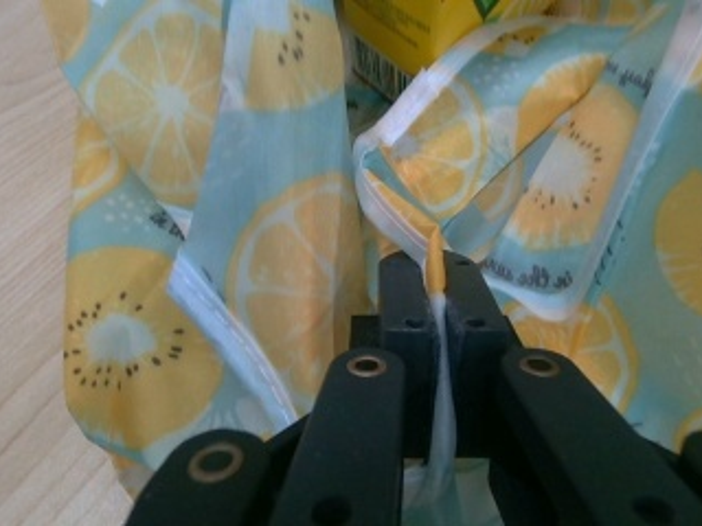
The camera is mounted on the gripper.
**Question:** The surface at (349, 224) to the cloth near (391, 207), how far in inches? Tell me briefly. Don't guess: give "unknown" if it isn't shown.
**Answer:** Straight line: 0.4 inches.

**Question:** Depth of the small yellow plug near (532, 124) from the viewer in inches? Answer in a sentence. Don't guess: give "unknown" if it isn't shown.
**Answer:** unknown

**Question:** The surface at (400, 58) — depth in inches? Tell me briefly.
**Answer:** About 5.5 inches.

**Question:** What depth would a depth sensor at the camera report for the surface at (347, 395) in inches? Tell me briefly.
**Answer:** Close to 2.6 inches.

